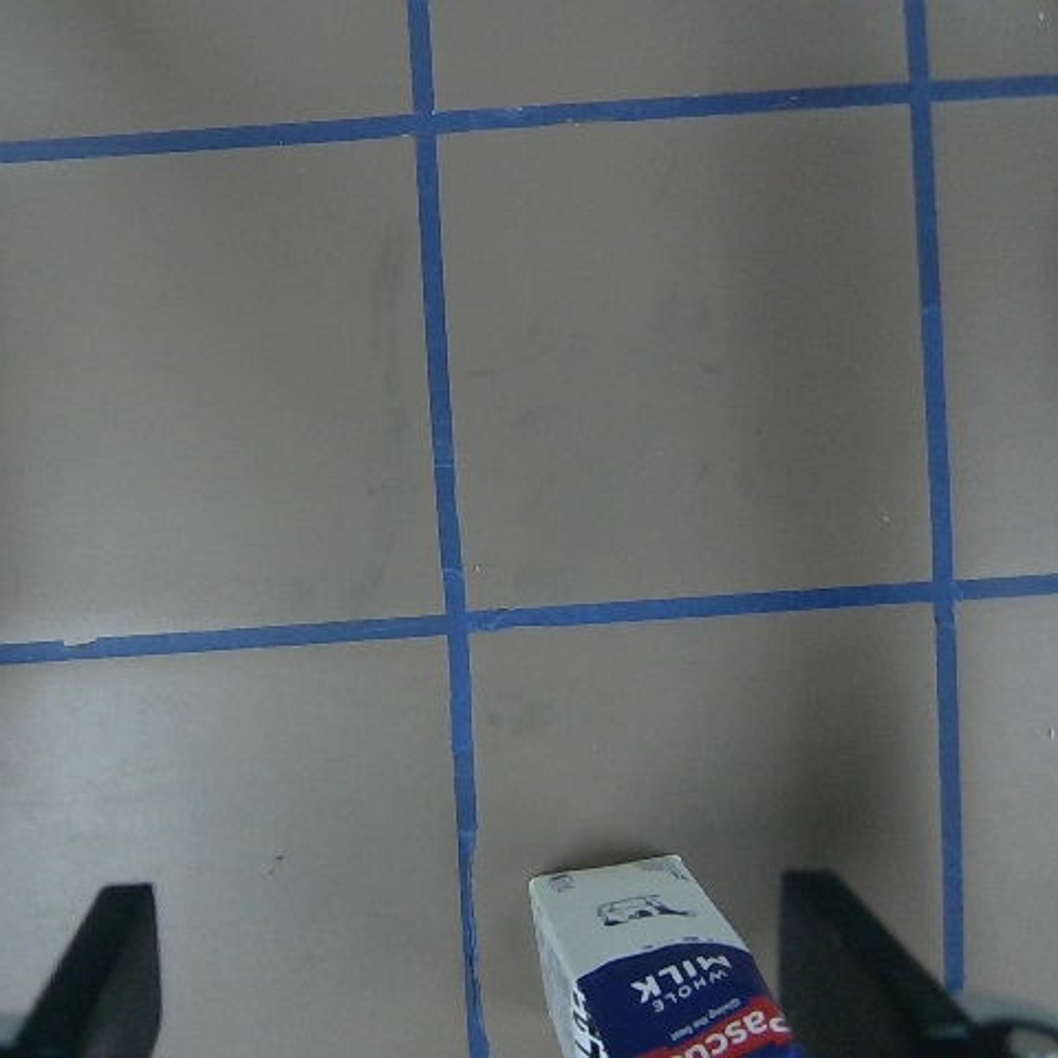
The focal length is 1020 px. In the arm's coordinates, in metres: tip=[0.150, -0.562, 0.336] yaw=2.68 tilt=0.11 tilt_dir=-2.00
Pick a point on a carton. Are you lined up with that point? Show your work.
Carton: at (653, 975)
Spot straight below the gripper: (416, 657)
Error right in the image ≈ 0.084 m
Error up in the image ≈ -0.106 m
Image right, in the arm's axes = (cos(yaw), sin(yaw)) = (cos(2.68), sin(2.68)) = (-0.895, 0.445)
Image up, in the arm's axes = (-sin(yaw), cos(yaw)) = (-0.445, -0.895)
Move = error right × image right + error up × image up = 0.084 × (-0.895, 0.445) + (-0.106) × (-0.445, -0.895) = (-0.028, 0.132) m
New position = tip + move = (0.150, -0.562) + (-0.028, 0.132) = (0.122, -0.430) m
Distance to move = √((-0.028)² + 0.132²) = 0.135 m
Lined up (within 0.02 m)? 0.135 ≥ 0.02, so no
